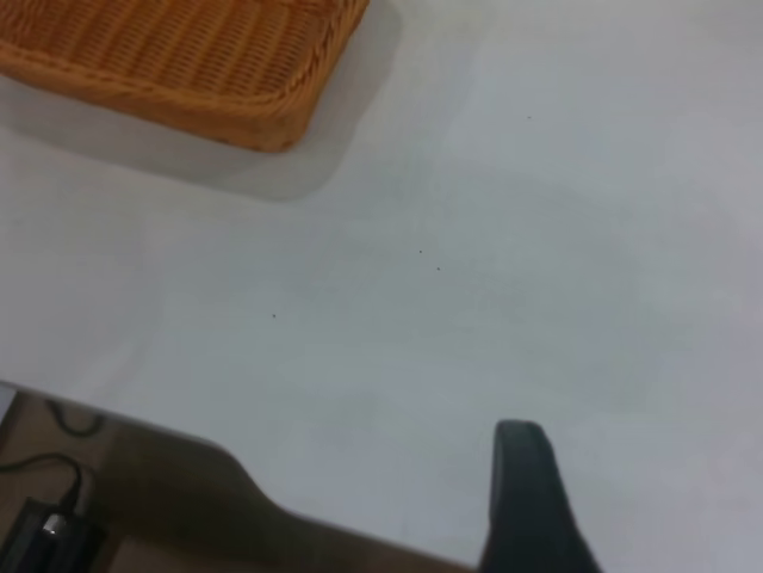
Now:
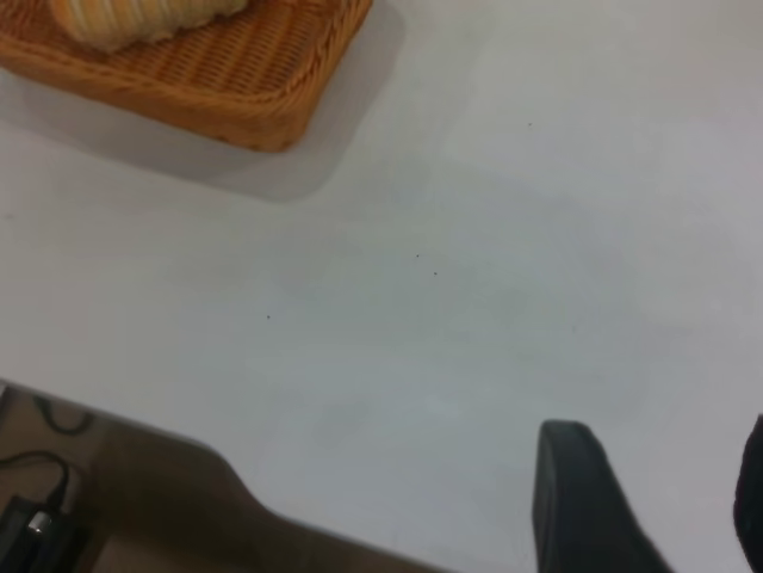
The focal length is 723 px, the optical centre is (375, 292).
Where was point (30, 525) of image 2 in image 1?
[45, 527]
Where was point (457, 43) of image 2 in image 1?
[454, 38]
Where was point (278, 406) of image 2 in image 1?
[285, 404]
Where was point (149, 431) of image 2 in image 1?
[159, 431]
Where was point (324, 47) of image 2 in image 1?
[322, 46]
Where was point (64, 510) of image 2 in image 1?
[78, 512]
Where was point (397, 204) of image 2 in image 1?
[398, 201]
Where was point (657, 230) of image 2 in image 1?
[658, 220]
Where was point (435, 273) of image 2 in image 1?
[438, 269]
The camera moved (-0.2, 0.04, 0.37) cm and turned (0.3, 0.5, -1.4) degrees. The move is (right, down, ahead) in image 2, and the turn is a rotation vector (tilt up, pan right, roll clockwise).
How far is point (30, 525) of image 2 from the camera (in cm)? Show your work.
In image 1: (45, 527)
Lens distortion: small
Without the rotation = (45, 527) rotated by (-0.3, -0.5, 1.4) degrees = (31, 524)
Shift in x = 31 - 30 = 1 px, too small to triangulate
Depth ~ 105.4 cm
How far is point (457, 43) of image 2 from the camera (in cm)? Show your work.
In image 1: (454, 38)
Lens distortion: small
Without the rotation = (454, 38) rotated by (-0.3, -0.5, 1.4) degrees = (454, 44)
Shift in x = 454 - 457 = -3 px, too small to triangulate
Depth ~ 54.7 cm
